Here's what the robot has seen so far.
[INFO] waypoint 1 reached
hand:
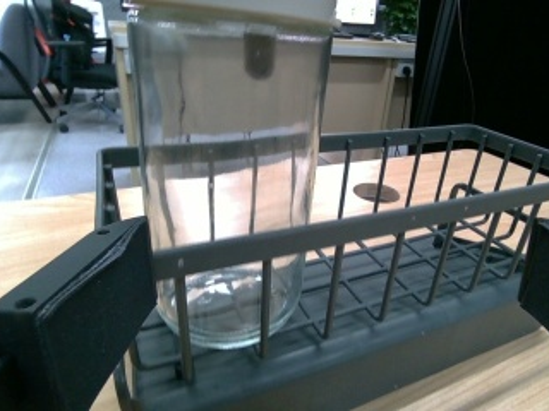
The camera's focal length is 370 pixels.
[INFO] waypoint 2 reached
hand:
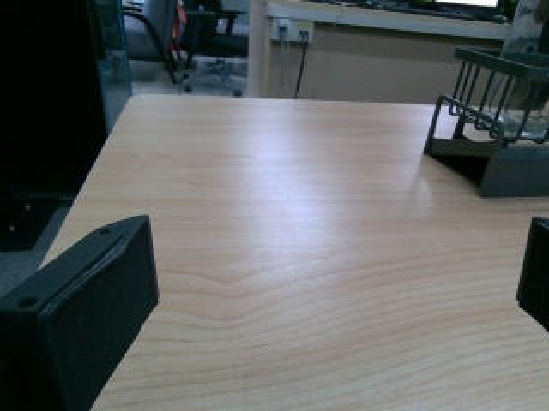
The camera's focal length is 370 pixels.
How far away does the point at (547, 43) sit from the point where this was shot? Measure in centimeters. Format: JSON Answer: {"answer_cm": 26.1}
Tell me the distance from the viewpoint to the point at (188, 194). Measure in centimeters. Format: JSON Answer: {"answer_cm": 26.9}
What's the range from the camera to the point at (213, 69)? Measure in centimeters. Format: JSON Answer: {"answer_cm": 321.3}
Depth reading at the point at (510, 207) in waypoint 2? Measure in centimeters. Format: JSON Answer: {"answer_cm": 28.2}
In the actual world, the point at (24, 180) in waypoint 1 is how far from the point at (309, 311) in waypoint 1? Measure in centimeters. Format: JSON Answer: {"answer_cm": 208.9}
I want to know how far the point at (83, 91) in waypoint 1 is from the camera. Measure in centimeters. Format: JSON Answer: {"answer_cm": 342.7}
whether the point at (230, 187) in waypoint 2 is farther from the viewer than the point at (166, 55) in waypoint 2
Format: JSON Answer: {"answer": false}
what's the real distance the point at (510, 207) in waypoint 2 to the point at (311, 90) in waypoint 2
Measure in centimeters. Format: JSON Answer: {"answer_cm": 143.5}
